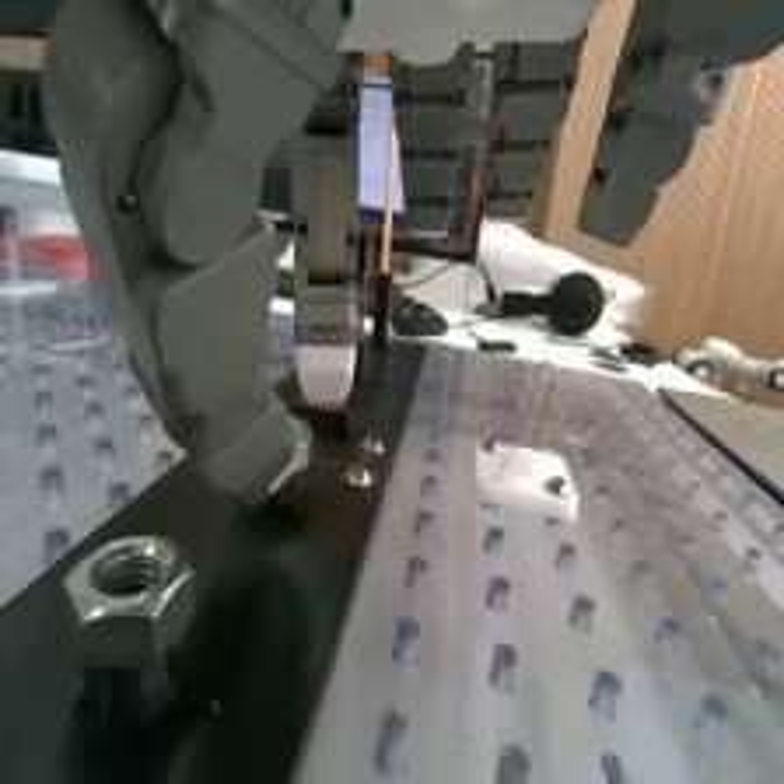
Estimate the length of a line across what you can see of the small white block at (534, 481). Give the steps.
True size ≈ 3.7 cm
Edge pixels: (477, 470), (576, 490)
Size in the image = √((576 - 477)² + (490 - 470)²) = 101 px
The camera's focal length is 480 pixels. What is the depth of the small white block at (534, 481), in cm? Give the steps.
Depth = focal length · true size / size in the image = 480 · 3.7 / 101 = 17.6 cm
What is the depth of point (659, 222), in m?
2.287
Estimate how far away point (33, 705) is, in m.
0.083
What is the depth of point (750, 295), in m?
2.372
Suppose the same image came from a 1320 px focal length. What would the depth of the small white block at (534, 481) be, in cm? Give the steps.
Depth = focal length · true size / size in the image = 1320 · 3.7 / 101 = 48.4 cm
